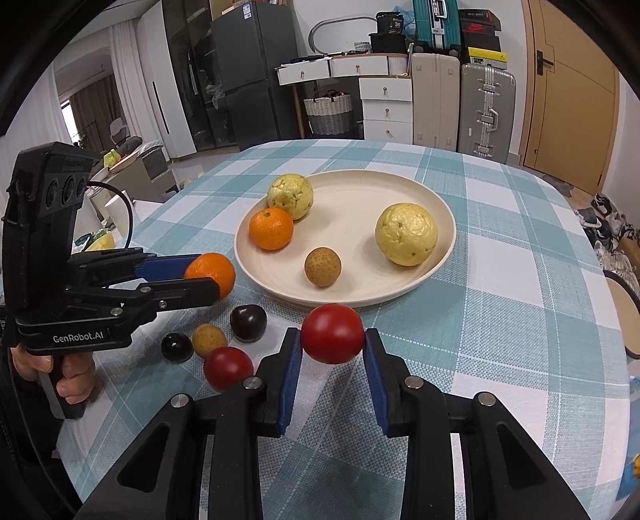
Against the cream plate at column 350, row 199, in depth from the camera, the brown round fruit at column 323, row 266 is closer.
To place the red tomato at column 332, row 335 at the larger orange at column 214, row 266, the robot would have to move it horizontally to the left in the image.
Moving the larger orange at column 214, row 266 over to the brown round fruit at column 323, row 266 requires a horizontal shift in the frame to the right.
